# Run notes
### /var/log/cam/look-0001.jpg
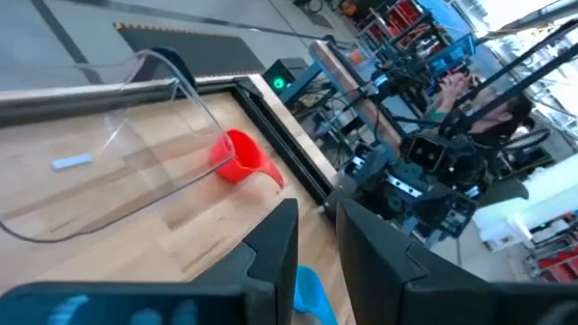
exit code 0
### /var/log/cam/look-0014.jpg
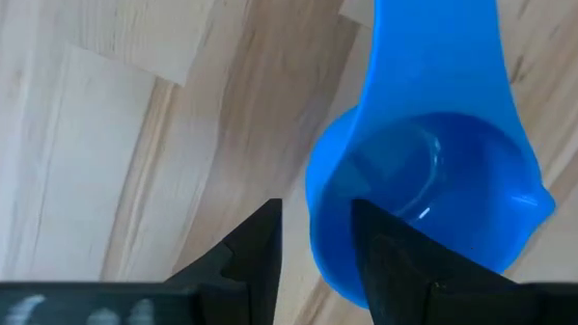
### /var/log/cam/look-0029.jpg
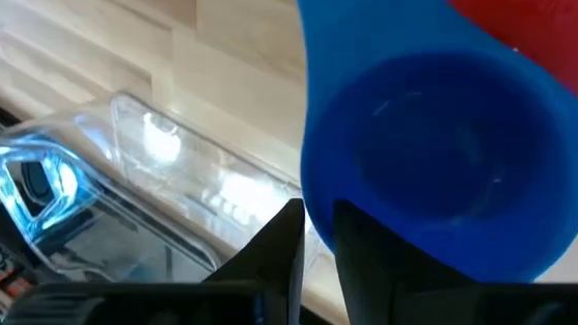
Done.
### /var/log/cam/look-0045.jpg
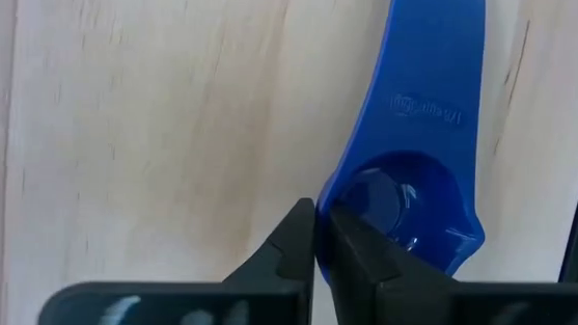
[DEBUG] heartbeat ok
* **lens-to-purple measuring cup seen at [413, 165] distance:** 0.4 feet
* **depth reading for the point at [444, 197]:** 0.4 feet
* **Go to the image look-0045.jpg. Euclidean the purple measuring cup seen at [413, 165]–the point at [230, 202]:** 0.2 feet
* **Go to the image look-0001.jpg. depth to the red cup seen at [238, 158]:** 1.8 feet
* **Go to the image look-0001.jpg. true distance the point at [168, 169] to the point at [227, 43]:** 9.1 feet
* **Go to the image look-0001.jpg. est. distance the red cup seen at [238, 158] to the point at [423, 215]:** 1.0 feet
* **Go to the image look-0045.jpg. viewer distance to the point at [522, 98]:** 0.5 feet
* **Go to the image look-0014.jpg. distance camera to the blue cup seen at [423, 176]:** 0.5 feet
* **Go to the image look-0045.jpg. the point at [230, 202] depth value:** 0.4 feet
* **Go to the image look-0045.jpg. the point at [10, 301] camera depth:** 0.4 feet
